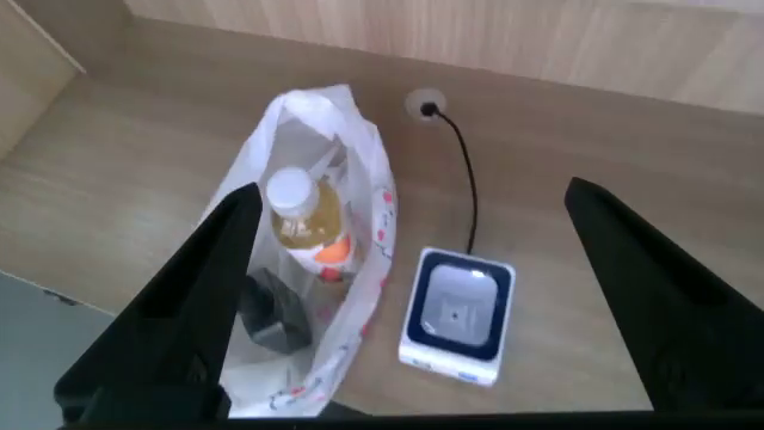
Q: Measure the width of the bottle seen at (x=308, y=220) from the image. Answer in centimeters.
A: approximately 6.0 centimeters
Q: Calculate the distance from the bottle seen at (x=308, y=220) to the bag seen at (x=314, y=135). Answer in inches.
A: approximately 7.7 inches
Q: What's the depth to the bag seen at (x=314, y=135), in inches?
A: approximately 18.6 inches
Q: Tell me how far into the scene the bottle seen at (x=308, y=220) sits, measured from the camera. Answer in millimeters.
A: approximately 309 millimeters
